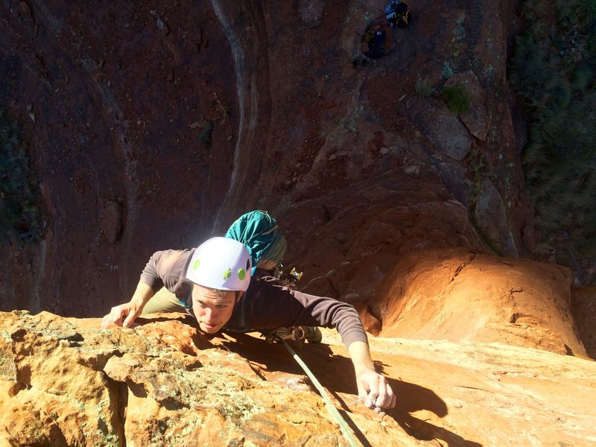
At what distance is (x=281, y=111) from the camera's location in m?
7.85

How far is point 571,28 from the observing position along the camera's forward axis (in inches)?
312

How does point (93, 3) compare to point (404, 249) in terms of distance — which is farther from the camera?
point (93, 3)

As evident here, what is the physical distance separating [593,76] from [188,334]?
345 inches

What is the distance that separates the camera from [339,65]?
25.2ft

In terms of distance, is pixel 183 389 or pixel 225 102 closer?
pixel 183 389

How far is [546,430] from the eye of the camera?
2.59 meters

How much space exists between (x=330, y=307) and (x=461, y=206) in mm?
4869

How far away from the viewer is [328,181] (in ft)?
24.6

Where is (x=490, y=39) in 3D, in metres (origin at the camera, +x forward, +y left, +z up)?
(7.29, -3.21, 3.06)

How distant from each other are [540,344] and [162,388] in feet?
11.3

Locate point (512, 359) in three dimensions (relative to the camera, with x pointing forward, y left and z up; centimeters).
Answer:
(351, -172, -109)

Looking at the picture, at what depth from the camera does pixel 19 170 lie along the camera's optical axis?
9.75m

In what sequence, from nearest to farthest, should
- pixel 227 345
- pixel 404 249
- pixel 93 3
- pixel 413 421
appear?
pixel 413 421, pixel 227 345, pixel 404 249, pixel 93 3

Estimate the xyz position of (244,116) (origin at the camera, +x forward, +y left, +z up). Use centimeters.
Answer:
(800, 98, 196)

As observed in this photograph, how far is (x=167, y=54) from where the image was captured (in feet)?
27.2

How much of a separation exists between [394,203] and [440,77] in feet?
7.93

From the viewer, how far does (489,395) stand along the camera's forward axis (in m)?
2.96

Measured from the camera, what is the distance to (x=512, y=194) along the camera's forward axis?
24.8 feet

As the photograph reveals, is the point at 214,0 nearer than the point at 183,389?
No

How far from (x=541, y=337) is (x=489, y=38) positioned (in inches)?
211

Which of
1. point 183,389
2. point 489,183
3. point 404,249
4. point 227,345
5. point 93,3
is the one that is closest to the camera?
point 183,389

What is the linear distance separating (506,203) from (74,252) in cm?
851
